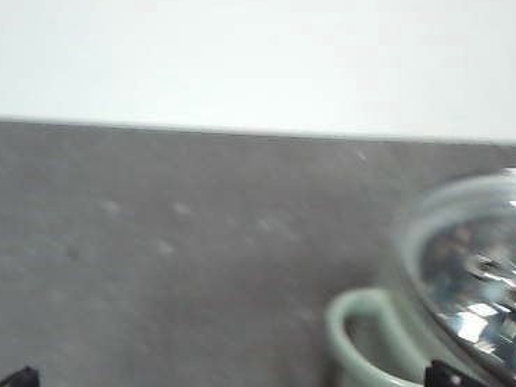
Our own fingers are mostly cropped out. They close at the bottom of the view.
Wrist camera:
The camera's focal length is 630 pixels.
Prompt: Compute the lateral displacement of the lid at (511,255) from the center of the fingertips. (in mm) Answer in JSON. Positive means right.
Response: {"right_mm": 172}

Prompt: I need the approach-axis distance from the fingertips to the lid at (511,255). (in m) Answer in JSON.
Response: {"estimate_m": 0.253}

